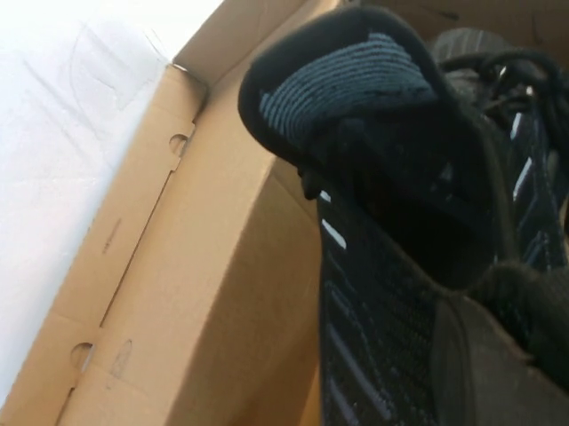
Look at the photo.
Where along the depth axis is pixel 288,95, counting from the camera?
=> Approximately 0.15m
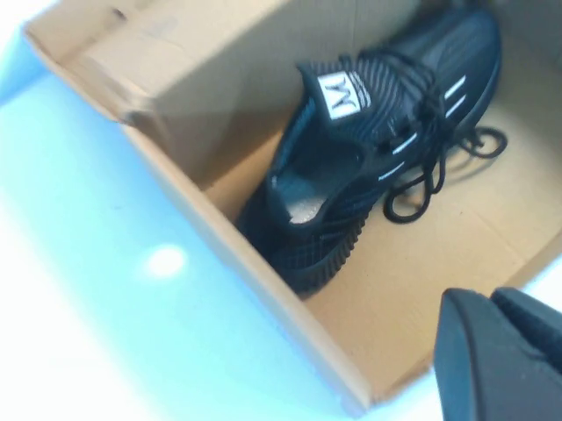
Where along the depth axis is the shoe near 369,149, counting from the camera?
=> Approximately 0.34m
